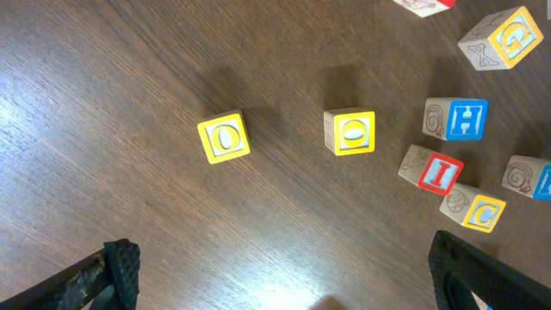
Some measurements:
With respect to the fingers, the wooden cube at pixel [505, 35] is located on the right.
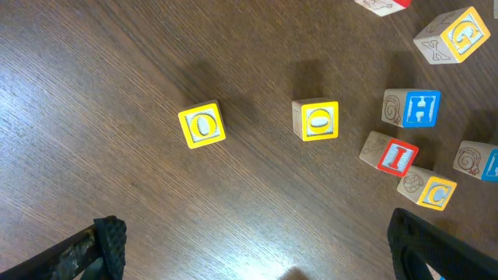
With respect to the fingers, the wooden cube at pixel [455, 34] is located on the right.
